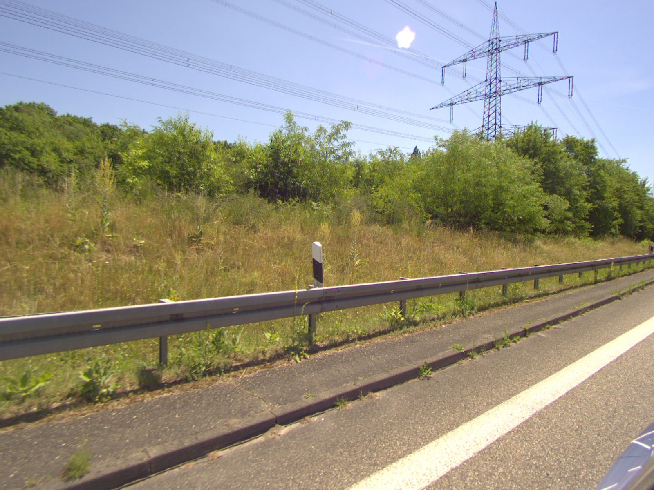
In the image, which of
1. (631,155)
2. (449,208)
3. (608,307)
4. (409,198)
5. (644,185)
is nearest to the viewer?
(608,307)

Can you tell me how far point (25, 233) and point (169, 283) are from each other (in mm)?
2742

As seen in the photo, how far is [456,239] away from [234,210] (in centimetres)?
932

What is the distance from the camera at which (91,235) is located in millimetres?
7754

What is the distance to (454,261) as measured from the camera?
38.2ft

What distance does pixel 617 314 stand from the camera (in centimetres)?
850

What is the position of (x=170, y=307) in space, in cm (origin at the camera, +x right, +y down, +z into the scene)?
(-256, 98, 658)

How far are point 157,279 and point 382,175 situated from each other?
1738 centimetres

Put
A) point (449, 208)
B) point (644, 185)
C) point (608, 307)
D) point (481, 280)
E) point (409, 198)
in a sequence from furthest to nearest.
point (644, 185)
point (449, 208)
point (409, 198)
point (608, 307)
point (481, 280)

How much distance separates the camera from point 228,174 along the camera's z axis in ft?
55.2

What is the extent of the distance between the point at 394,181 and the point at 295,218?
25.9ft

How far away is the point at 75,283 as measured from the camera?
635 cm

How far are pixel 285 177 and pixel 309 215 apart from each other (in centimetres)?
364

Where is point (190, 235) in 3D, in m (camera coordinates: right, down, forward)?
(-3.17, -0.21, 9.37)

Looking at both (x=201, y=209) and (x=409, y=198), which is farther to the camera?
(x=409, y=198)

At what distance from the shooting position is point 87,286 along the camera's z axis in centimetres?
609

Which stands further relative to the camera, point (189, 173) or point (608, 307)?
point (189, 173)

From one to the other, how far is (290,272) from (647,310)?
7739mm

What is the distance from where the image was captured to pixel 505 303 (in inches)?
330

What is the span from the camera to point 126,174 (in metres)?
13.8

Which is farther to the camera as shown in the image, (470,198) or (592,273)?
(470,198)

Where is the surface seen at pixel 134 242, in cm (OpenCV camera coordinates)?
(-399, -6, 835)

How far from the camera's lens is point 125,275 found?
7113 mm
